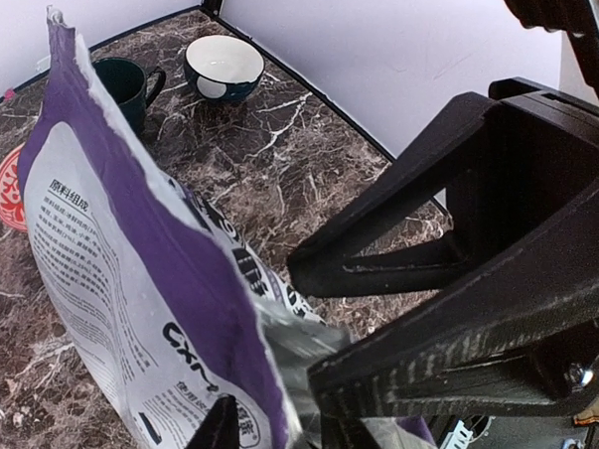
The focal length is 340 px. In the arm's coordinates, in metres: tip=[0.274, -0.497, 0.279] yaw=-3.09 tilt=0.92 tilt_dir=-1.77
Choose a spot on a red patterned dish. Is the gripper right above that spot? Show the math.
Red patterned dish: at (6, 195)
Where the gripper would land: (201, 391)
Error right in the image ≈ -0.237 m
Error up in the image ≈ 0.171 m
Image right, in the arm's axes = (cos(yaw), sin(yaw)) = (cos(-3.09), sin(-3.09)) = (-0.999, -0.052)
Image up, in the arm's axes = (-sin(yaw), cos(yaw)) = (0.052, -0.999)
Move = error right × image right + error up × image up = -0.237 × (-0.999, -0.052) + 0.171 × (0.052, -0.999) = (0.246, -0.159) m
New position = tip + move = (0.274, -0.497) + (0.246, -0.159) = (0.520, -0.656) m
Length of the move = √(0.246² + (-0.159)²) = 0.293 m
Lined up (within 0.02 m)? 0.293 ≥ 0.02, so no
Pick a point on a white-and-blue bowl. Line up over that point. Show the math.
White-and-blue bowl: at (223, 64)
Where the gripper would land: (201, 391)
Error right in the image ≈ -0.013 m (measured parallel to the ground, though from here the point appears right of the landing spot)
Error up in the image ≈ 0.403 m
Image right, in the arm's axes = (cos(yaw), sin(yaw)) = (cos(-3.09), sin(-3.09)) = (-0.999, -0.052)
Image up, in the arm's axes = (-sin(yaw), cos(yaw)) = (0.052, -0.999)
Move = error right × image right + error up × image up = -0.013 × (-0.999, -0.052) + 0.403 × (0.052, -0.999) = (0.034, -0.402) m
New position = tip + move = (0.274, -0.497) + (0.034, -0.402) = (0.308, -0.899) m
Length of the move = √(0.034² + (-0.402)²) = 0.403 m
Lined up before moving (within 0.02 m)? 0.403 ≥ 0.02, so no
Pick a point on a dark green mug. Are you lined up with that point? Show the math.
Dark green mug: at (125, 78)
Where the gripper would land: (201, 391)
Error right in the image ≈ -0.135 m
Error up in the image ≈ 0.341 m
Image right, in the arm's axes = (cos(yaw), sin(yaw)) = (cos(-3.09), sin(-3.09)) = (-0.999, -0.052)
Image up, in the arm's axes = (-sin(yaw), cos(yaw)) = (0.052, -0.999)
Move = error right × image right + error up × image up = -0.135 × (-0.999, -0.052) + 0.341 × (0.052, -0.999) = (0.153, -0.334) m
New position = tip + move = (0.274, -0.497) + (0.153, -0.334) = (0.427, -0.831) m
Length of the move = √(0.153² + (-0.334)²) = 0.367 m
Lined up (within 0.02 m)? 0.367 ≥ 0.02, so no
